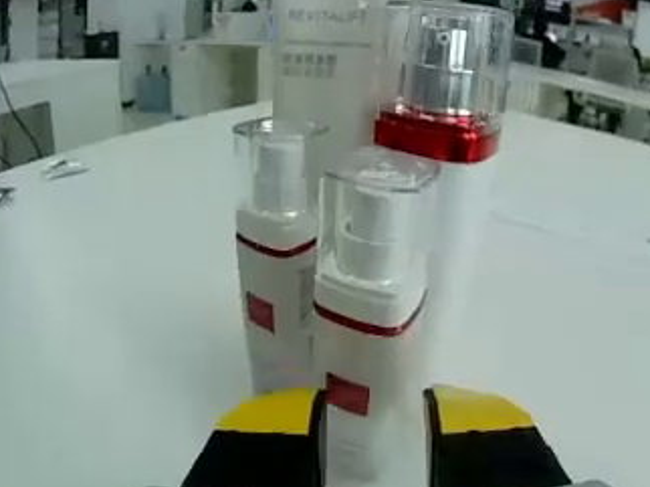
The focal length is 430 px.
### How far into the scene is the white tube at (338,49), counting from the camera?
Maybe 14 cm.

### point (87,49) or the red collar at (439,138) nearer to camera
It's the red collar at (439,138).

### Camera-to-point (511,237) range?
I'd say 33 cm.

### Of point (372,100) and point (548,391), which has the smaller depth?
Point (372,100) is closer.

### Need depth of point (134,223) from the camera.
33 cm from the camera.

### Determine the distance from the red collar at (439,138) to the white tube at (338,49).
Looks like 5 cm.

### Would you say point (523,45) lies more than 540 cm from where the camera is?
no

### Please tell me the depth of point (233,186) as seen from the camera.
I'd estimate 41 cm.

